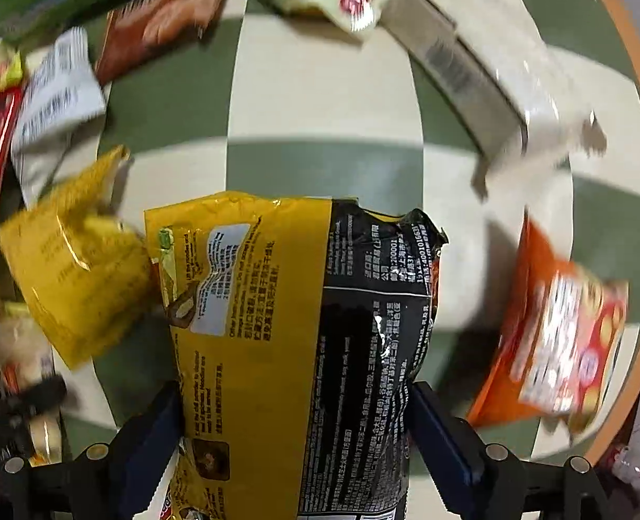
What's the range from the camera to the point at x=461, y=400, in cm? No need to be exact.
14 cm
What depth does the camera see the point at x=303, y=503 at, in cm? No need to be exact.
9 cm
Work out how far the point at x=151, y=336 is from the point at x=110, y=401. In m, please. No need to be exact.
0.05 m
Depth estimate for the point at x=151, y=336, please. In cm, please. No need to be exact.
14 cm
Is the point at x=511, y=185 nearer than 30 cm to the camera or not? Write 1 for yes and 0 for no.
1
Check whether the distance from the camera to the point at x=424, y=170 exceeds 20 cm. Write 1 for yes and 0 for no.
0
